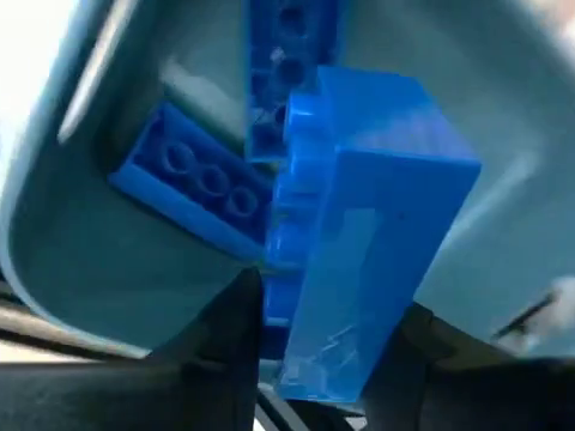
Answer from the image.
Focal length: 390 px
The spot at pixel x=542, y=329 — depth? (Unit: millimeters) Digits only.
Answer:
179
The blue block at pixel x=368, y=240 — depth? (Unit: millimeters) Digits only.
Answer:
64
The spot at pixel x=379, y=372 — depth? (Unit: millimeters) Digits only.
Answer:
78
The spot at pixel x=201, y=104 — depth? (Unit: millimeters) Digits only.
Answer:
152
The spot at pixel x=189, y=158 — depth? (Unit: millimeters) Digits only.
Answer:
142
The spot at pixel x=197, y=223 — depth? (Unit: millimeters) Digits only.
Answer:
153
